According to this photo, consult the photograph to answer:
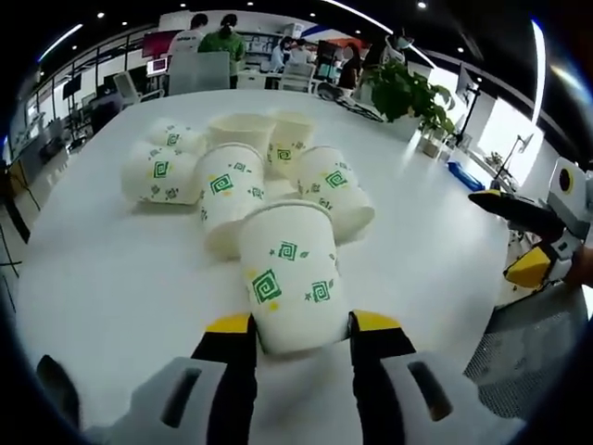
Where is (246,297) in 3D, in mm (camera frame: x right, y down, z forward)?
(-43, 59, 141)

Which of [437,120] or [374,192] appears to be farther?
[437,120]

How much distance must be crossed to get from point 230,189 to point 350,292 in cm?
13.2

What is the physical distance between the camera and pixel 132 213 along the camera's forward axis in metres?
0.17

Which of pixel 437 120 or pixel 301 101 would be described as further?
pixel 301 101

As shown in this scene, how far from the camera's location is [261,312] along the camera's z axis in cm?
9.3

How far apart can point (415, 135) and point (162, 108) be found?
1.04 m

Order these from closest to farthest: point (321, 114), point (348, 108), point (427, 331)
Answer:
point (427, 331), point (321, 114), point (348, 108)

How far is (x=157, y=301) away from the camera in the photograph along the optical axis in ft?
0.38

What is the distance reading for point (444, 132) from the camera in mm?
515

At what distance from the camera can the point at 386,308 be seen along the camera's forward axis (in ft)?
0.51

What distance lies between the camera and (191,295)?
0.13m

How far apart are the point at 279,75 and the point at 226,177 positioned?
303.1 centimetres

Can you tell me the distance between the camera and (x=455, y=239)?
252 mm

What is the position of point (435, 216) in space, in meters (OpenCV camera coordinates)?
(0.236, -0.009, 0.284)

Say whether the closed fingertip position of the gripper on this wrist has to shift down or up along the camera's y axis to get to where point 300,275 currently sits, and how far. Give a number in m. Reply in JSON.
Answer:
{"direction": "up", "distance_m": 0.024}

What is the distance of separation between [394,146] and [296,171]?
454 millimetres

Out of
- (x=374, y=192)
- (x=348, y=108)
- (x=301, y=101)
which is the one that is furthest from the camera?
(x=348, y=108)

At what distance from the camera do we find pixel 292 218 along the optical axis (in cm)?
11.0

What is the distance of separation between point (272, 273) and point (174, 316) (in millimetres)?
96

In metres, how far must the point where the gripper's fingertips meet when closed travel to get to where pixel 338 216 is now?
0.08

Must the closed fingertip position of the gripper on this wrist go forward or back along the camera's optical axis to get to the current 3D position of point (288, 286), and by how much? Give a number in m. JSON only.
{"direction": "back", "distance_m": 0.032}

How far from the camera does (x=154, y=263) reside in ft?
0.45

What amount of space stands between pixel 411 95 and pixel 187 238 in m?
0.72

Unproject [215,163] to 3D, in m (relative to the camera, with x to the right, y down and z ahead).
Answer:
(-0.073, -0.049, 0.149)

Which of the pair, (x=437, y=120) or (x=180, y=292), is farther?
(x=437, y=120)

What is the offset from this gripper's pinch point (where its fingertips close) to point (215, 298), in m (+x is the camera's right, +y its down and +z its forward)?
(-0.065, 0.010, 0.010)
